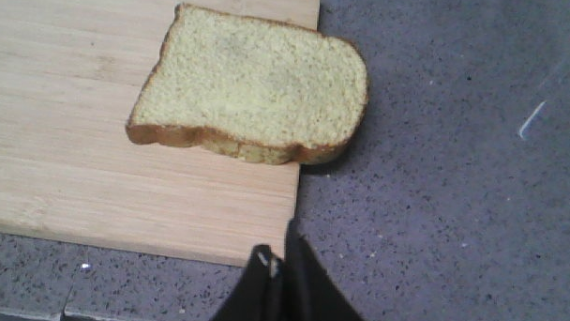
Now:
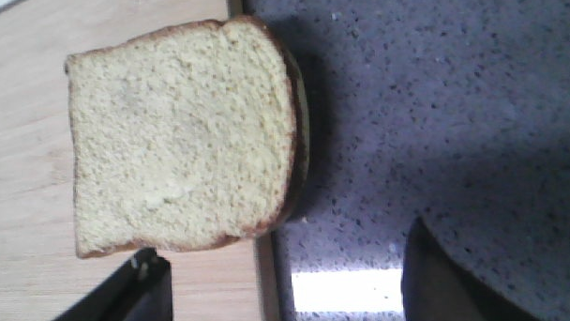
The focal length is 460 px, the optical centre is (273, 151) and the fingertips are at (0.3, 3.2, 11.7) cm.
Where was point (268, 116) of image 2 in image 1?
[349, 91]
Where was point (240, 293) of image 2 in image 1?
[277, 198]
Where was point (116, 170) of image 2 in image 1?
[203, 80]
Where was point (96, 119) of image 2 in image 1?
[193, 46]
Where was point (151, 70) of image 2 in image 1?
[261, 37]
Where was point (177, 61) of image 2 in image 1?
[285, 41]
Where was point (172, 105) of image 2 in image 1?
[273, 61]
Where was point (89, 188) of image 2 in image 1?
[166, 83]
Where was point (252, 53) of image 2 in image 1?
[345, 57]
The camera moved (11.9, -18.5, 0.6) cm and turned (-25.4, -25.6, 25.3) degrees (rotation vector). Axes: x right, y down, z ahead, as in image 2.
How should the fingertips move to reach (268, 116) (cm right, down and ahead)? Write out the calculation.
Match in image 1: (349, 91)
Lens distortion: small
Without the rotation = (349, 91) rotated by (25.4, 25.6, -25.3) degrees = (527, -284)
Parallax in y = -284 - 116 = -400 px
Pixels from centre = -284 - 151 = -435 px
Depth = (focal length * move down - pixels from centre * move ahead) / parallax = (460 * (-18.5) - (-435) * 0.6) / (-400) = (-8510 - (-261)) / (-400) = -8249 / (-400) = 20.6 cm
Right of the camera = (x - centre x) * depth / focal length = (268 - 273) * 20.6 / 460 = -0.2 cm
Down from the camera = (y - centre y) * depth / focal length = (116 - 151) * 20.6 / 460 = -1.6 cm
Offset = (right, down, depth) - fingertips = (-0.2, -1.6, 20.6) - (0.3, 3.2, 11.7) = (-0.5, -4.8, 8.9) cm
Is that point where the fingertips would close? no
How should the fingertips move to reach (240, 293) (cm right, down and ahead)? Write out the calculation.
Match in image 1: (277, 198)
Lens distortion: small
Without the rotation = (277, 198) rotated by (25.4, 25.6, -25.3) degrees = (475, -76)
Parallax in y = -76 - 293 = -369 px
Pixels from centre = -76 - 151 = -227 px
Depth = (focal length * move down - pixels from centre * move ahead) / parallax = (460 * (-18.5) - (-227) * 0.6) / (-369) = (-8510 - (-136.2)) / (-369) = -8373.8 / (-369) = 22.7 cm
Right of the camera = (x - centre x) * depth / focal length = (240 - 273) * 22.7 / 460 = -1.6 cm
Down from the camera = (y - centre y) * depth / focal length = (293 - 151) * 22.7 / 460 = 7.0 cm
Offset = (right, down, depth) - fingertips = (-1.6, 7.0, 22.7) - (0.3, 3.2, 11.7) = (-1.9, 3.8, 11.0) cm
Is that point where the fingertips would close? no
